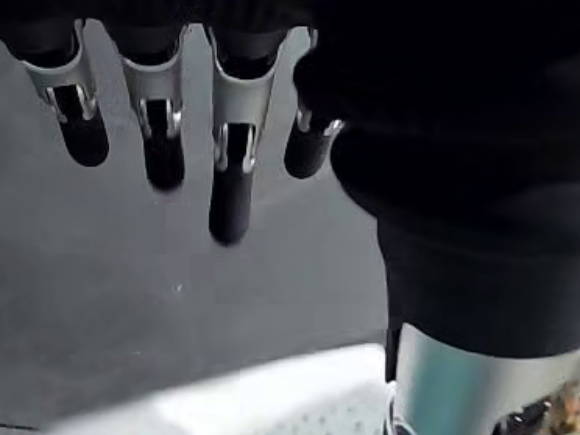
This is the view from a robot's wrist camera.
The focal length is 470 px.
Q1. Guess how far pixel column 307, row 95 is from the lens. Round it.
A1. Estimated at 7 centimeters.

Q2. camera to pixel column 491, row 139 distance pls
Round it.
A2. Approximately 6 centimeters.

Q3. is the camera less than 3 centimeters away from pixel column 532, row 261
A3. no

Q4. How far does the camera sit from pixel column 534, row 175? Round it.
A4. Around 6 centimeters.

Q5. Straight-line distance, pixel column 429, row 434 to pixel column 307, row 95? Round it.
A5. Somewhere around 9 centimeters.

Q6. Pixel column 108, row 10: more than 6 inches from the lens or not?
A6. no

